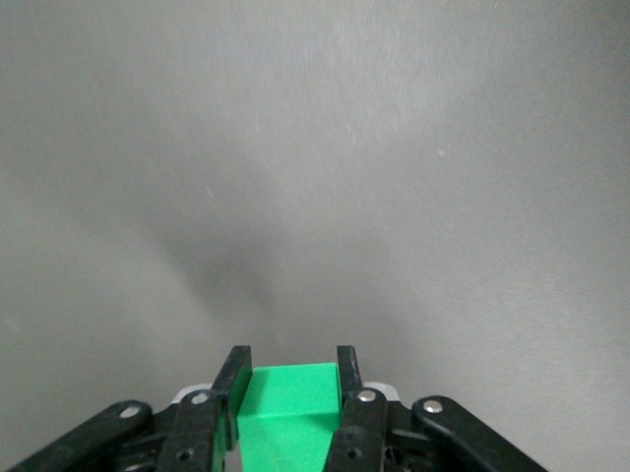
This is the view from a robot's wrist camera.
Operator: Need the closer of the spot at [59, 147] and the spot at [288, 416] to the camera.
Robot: The spot at [288, 416]
